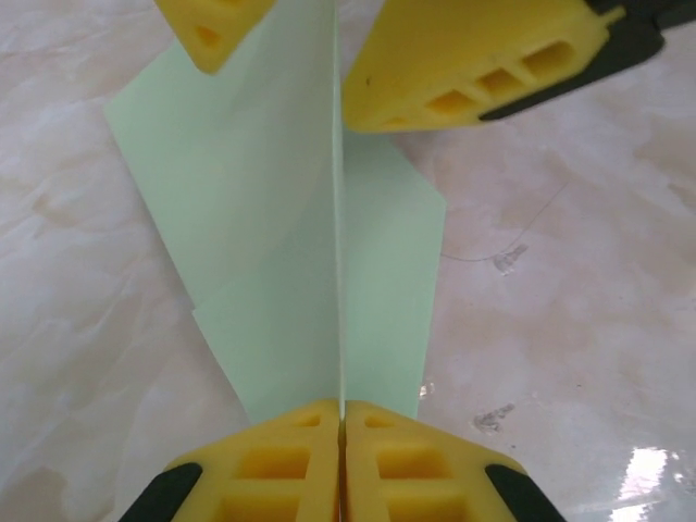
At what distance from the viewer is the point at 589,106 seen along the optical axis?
17.9 centimetres

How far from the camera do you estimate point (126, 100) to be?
18.0cm

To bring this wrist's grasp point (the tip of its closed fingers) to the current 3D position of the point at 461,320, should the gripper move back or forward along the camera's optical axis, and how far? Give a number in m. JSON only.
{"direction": "forward", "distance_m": 0.041}

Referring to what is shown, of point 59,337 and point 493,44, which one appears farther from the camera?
point 59,337

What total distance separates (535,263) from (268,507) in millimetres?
118

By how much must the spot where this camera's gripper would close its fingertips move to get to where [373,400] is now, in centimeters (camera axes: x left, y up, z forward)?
(-0.8, -0.4, 2.8)

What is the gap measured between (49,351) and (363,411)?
106 millimetres

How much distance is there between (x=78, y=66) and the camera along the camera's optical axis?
0.632ft

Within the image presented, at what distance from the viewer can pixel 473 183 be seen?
0.16 meters

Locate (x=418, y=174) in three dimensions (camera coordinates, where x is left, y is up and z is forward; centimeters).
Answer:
(-2.9, 3.3, 15.9)

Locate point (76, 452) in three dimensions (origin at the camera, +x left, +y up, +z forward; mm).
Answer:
(73, -52, 118)

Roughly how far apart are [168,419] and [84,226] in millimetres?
78

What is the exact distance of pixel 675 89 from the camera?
183mm

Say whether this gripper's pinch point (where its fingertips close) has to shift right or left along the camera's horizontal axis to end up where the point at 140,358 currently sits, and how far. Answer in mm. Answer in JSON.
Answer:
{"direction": "left", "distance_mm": 62}

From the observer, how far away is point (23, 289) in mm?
141

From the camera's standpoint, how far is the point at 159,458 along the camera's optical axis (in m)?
0.12

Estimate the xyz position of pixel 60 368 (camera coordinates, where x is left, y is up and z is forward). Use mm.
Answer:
(85, -31, 128)

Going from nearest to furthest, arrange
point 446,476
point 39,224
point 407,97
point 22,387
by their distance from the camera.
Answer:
point 446,476, point 407,97, point 22,387, point 39,224

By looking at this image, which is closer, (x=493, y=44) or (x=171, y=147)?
(x=493, y=44)

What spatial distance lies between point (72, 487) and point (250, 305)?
2.68 inches

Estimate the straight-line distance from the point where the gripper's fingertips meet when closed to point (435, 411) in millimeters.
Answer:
39

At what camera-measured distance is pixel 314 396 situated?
124mm

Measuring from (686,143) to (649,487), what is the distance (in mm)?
134

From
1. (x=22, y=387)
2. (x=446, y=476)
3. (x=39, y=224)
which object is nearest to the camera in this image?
(x=446, y=476)

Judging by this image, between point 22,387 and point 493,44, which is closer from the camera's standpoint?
point 493,44

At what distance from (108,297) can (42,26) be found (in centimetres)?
15.9

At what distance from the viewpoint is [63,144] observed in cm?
17.1
